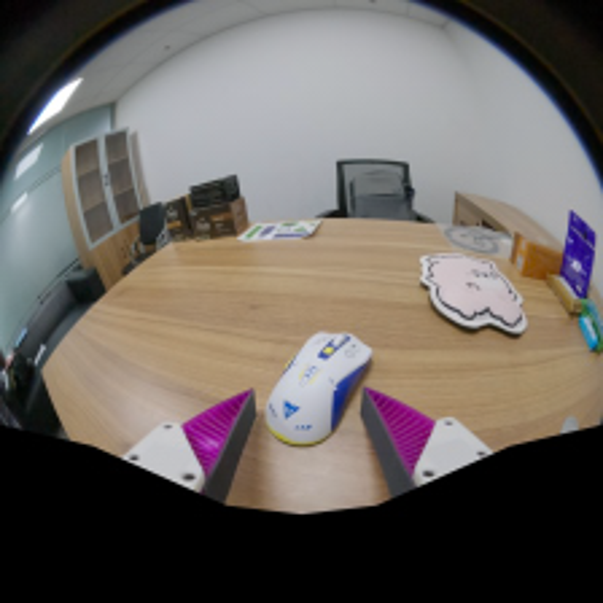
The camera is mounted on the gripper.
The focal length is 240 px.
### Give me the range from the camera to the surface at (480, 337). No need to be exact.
0.23 m.

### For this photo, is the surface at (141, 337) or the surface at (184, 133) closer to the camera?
The surface at (141, 337).

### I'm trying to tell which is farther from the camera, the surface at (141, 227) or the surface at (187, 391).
The surface at (141, 227).

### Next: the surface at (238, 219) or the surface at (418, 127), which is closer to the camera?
The surface at (238, 219).

